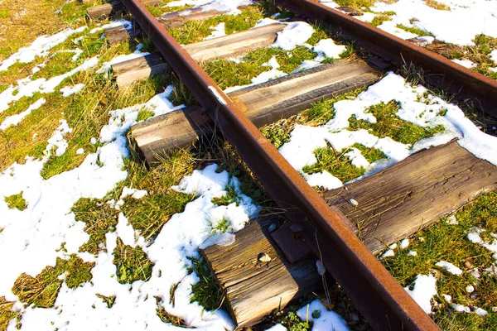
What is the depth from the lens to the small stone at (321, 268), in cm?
219.3
